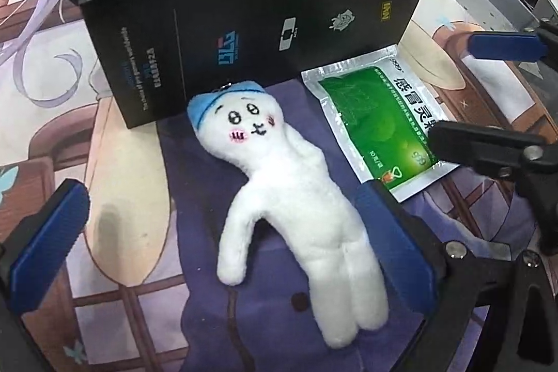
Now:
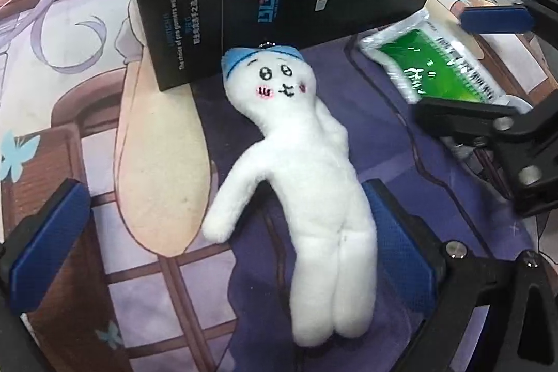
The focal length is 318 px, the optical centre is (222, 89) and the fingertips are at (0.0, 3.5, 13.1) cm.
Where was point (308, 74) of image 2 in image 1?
[274, 107]
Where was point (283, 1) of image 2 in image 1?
[244, 43]
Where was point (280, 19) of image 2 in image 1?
[241, 60]
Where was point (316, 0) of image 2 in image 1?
[279, 40]
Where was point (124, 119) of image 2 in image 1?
[93, 155]
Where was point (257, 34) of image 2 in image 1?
[218, 76]
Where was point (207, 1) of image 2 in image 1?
[165, 48]
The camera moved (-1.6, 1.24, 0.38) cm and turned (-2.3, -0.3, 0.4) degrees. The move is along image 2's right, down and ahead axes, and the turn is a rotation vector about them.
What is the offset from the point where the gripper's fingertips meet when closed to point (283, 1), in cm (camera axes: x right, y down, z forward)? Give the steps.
Same point in image 1: (244, 43)
Lens distortion: small
Without the rotation = (244, 43) rotated by (2.3, 0.3, -0.4) degrees = (245, 30)
Disparity in x = 245 - 283 = -38 px
Pixels from centre = 245 - 222 = 23 px
Depth = (focal length * move right - pixels from centre * move ahead) / disparity = (318 * (-1.6) - 23 * 0.38) / (-38) = (-508.8 - 8.74) / (-38) = -517.54 / (-38) = 13.6 cm
Right of the camera: about 2.7 cm
Down from the camera: about -3.9 cm
From the fingertips = (right, down, depth) - fingertips = (2.7, -3.9, 13.6) - (0.0, 3.5, 13.1) = (2.7, -7.4, 0.5) cm
Between the fingers? no
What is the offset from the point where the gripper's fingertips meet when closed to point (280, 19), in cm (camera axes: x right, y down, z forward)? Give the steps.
Same point in image 1: (241, 60)
Lens distortion: small
Without the rotation = (241, 60) rotated by (2.3, 0.3, -0.4) degrees = (243, 47)
Disparity in x = 243 - 280 = -37 px
Pixels from centre = 243 - 222 = 21 px
Depth = (focal length * move right - pixels from centre * move ahead) / disparity = (318 * (-1.6) - 21 * 0.38) / (-37) = (-508.8 - 7.98) / (-37) = -516.78 / (-37) = 14.0 cm
Right of the camera = (x - centre x) * depth / focal length = (280 - 222) * 14.0 / 318 = 2.6 cm
Down from the camera = (y - centre y) * depth / focal length = (19 - 89) * 14.0 / 318 = -3.1 cm
From the fingertips = (right, down, depth) - fingertips = (2.6, -3.1, 14.0) - (0.0, 3.5, 13.1) = (2.6, -6.6, 0.9) cm
Between the fingers? no
